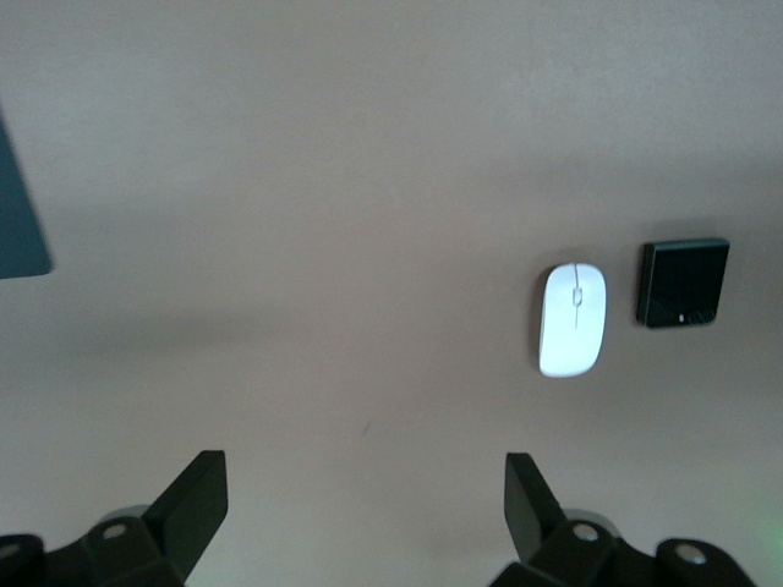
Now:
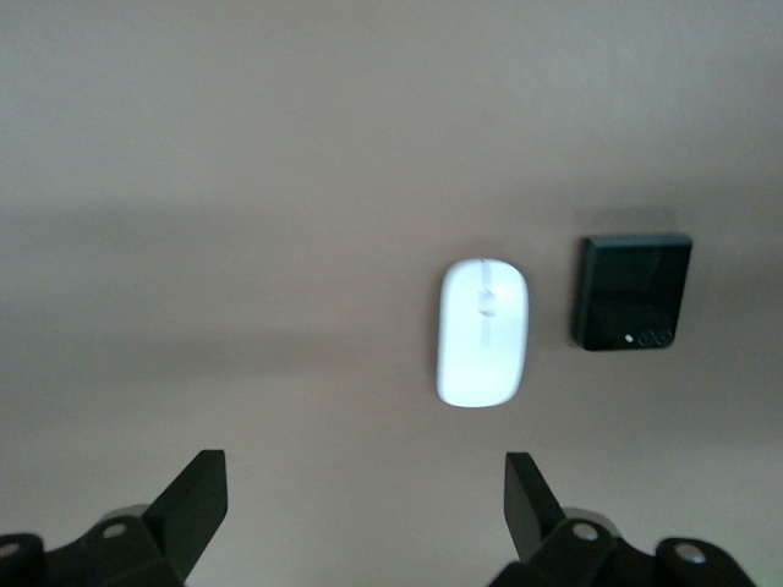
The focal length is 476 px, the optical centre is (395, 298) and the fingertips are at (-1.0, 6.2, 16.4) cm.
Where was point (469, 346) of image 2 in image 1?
[562, 330]
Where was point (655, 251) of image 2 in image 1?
[700, 252]
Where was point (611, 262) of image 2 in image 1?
[666, 261]
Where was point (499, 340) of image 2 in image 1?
[584, 324]
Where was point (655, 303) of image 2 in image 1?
[701, 291]
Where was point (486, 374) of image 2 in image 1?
[574, 350]
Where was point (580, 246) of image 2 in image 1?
[643, 250]
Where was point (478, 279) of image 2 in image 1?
[571, 279]
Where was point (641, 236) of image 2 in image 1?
[690, 241]
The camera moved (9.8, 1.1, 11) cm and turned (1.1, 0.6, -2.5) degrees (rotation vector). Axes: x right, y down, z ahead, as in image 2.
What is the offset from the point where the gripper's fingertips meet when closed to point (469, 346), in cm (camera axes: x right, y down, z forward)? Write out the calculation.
Same point in image 1: (562, 330)
Lens distortion: small
Without the rotation = (562, 330) rotated by (-1.1, -0.6, 2.5) degrees = (555, 346)
Parallax in x = 555 − 469 = 86 px
Pixels from centre = 555 − 395 = 160 px
Depth = (focal length × move right − pixels from centre × move ahead) / parallax = (476 × 9.8 − 160 × 11) / 86 = (4664.8 − 1760) / 86 = 2904.8 / 86 = 33.8 cm
Right of the camera = (x − centre x) × depth / focal length = (469 − 395) × 33.8 / 476 = 5.3 cm
Down from the camera = (y − centre y) × depth / focal length = (346 − 298) × 33.8 / 476 = 3.4 cm
From the fingertips = (right, down, depth) − fingertips = (5.3, 3.4, 33.8) − (-1.0, 6.2, 16.4) = (6.3, -2.8, 17.4) cm
Is that point where the fingertips would close? no
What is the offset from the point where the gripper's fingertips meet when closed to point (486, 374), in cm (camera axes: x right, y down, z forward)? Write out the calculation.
Same point in image 1: (574, 350)
Lens distortion: small
Without the rotation = (574, 350) rotated by (-1.1, -0.6, 2.5) degrees = (566, 367)
Parallax in x = 566 − 486 = 80 px
Pixels from centre = 566 − 395 = 171 px
Depth = (focal length × move right − pixels from centre × move ahead) / parallax = (476 × 9.8 − 171 × 11) / 80 = (4664.8 − 1881) / 80 = 2783.8 / 80 = 34.8 cm
Right of the camera = (x − centre x) × depth / focal length = (486 − 395) × 34.8 / 476 = 6.7 cm
Down from the camera = (y − centre y) × depth / focal length = (374 − 298) × 34.8 / 476 = 5.6 cm
From the fingertips = (right, down, depth) − fingertips = (6.7, 5.6, 34.8) − (-1.0, 6.2, 16.4) = (7.7, -0.6, 18.4) cm
Is that point where the fingertips would close? no
